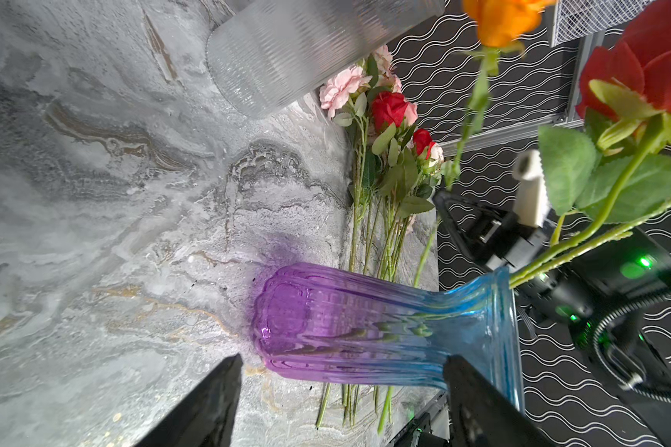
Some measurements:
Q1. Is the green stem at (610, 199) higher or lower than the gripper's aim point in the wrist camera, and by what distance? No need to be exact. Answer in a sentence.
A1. In the end effector frame, the vertical misalignment between the approach axis and the green stem at (610, 199) is 1 inch up.

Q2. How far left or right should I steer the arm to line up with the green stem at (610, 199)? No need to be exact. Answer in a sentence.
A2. The left-right offset of the green stem at (610, 199) with respect to the end effector is 6 inches right.

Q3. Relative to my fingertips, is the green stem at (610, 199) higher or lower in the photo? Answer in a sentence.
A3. In the photo, the green stem at (610, 199) appears higher than the fingertips.

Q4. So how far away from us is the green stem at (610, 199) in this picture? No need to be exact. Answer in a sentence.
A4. From the lens, the green stem at (610, 199) is about 6 inches away.

